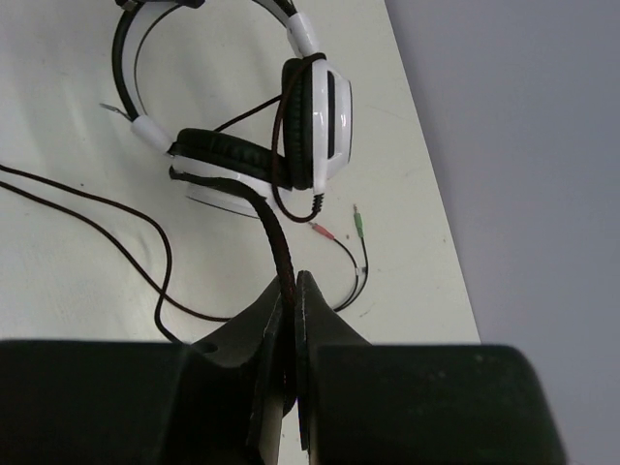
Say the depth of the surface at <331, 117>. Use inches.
about 10.9 in
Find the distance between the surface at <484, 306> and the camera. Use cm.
about 64.9 cm
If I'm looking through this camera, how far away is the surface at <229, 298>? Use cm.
about 43.8 cm
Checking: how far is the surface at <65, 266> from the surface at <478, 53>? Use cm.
about 58.4 cm
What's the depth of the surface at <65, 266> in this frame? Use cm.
about 35.8 cm
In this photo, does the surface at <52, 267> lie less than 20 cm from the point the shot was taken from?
no
